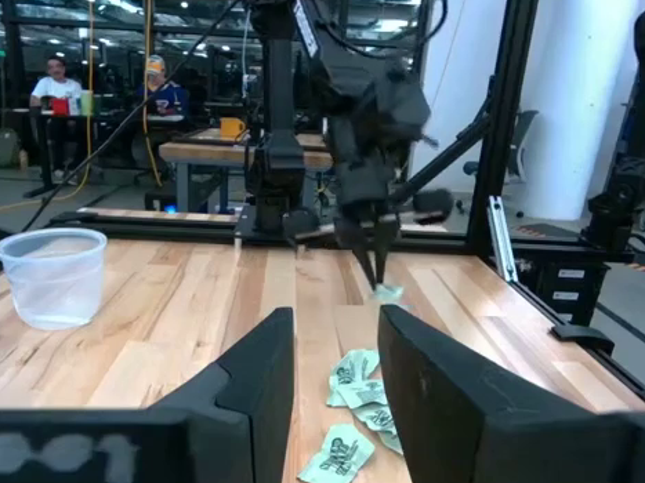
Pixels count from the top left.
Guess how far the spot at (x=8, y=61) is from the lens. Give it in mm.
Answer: It's 3730 millimeters away.
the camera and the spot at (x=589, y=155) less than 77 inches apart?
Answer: No
